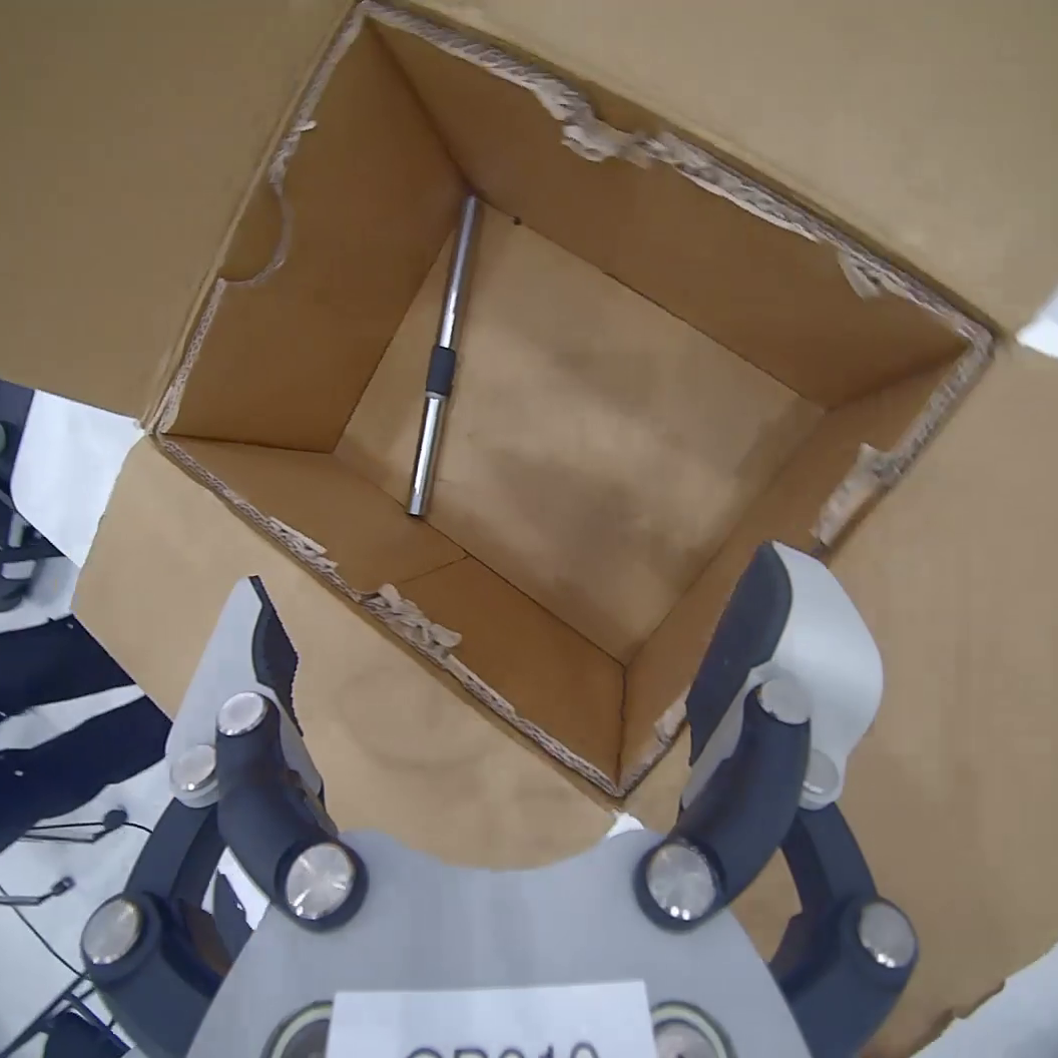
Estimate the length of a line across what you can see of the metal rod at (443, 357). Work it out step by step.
True size ≈ 23.7 cm
Endpoints: (419, 516), (468, 196)
Apparent size = √((468 − 419)² + (516 − 196)²) = 324 px
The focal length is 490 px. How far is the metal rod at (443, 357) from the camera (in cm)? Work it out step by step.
Depth = focal length × true size / apparent size = 490 × 23.7 / 324 = 35.8 cm
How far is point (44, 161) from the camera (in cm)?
17.3
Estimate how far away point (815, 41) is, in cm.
14.7
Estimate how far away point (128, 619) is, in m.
0.267
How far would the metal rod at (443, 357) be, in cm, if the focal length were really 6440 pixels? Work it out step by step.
Depth = focal length × true size / apparent size = 6440 × 23.7 / 324 = 471.1 cm
